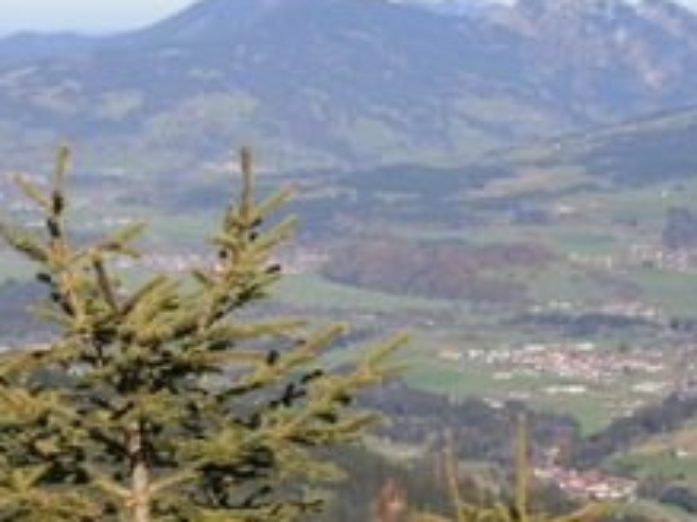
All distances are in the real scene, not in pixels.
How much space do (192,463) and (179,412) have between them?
47 centimetres

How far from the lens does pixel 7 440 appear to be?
13.8m

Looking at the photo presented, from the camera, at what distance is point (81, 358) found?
13.5 metres

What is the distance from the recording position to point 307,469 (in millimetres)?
13037

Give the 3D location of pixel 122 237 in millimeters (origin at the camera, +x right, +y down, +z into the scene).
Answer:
(-2085, -218, 14140)

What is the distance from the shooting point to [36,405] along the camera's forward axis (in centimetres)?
1342

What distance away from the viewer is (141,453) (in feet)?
45.2

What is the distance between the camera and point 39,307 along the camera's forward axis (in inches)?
545

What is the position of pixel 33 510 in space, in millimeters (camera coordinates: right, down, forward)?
(-2758, 2191, 13369)

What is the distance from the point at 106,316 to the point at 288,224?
178 cm

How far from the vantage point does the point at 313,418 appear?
44.9ft

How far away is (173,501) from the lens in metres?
13.8

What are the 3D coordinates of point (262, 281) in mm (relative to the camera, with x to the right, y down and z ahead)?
(-771, 186, 13762)

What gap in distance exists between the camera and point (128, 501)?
13.7 meters

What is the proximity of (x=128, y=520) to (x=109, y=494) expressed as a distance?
0.29 m

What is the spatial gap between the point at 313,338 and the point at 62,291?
7.71ft
